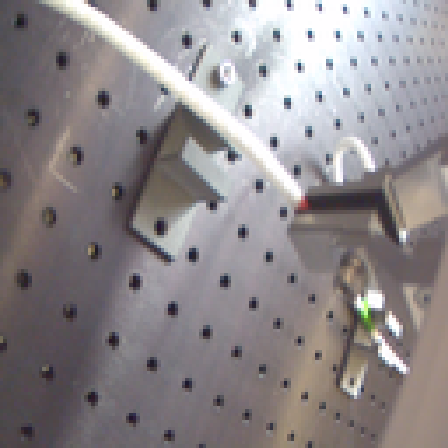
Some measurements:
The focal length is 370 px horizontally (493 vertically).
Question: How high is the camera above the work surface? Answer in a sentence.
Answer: The camera is at 17.3 cm.

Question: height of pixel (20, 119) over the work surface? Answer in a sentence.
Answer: It's 0.0 cm up.

